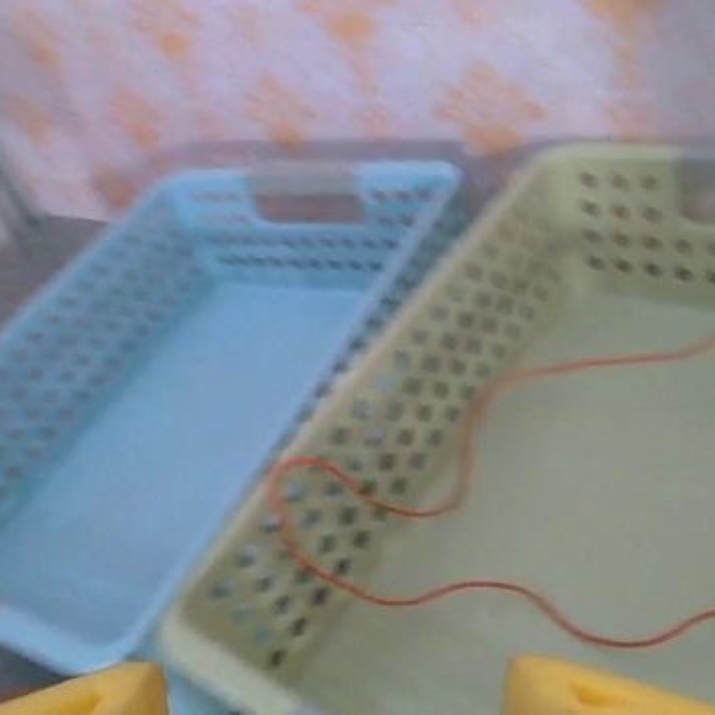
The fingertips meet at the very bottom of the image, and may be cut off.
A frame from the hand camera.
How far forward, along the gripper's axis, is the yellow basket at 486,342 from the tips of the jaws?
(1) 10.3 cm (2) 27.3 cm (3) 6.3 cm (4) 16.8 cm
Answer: 2
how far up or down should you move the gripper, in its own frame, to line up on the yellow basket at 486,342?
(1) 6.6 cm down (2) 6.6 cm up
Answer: 1
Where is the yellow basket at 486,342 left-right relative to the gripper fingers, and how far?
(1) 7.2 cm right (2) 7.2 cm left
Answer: 1
